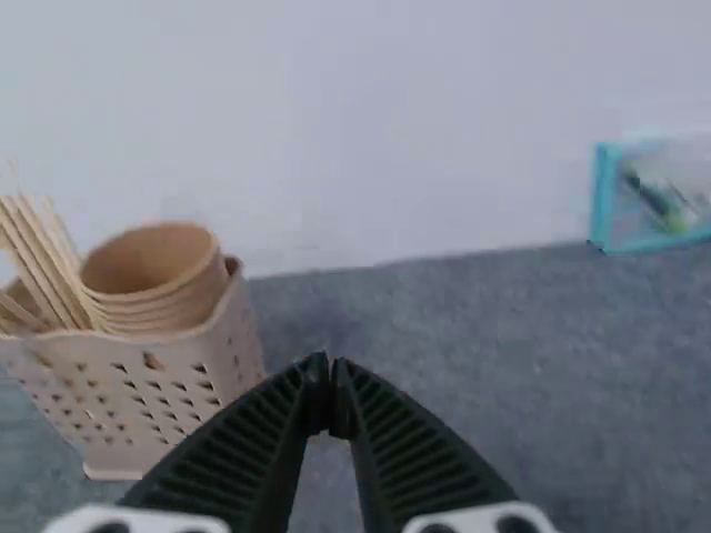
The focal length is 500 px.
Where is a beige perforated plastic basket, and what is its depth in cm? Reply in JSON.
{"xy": [124, 396], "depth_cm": 31.6}
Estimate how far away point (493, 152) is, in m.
0.519
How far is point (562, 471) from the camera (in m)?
0.327
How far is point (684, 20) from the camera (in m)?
0.447
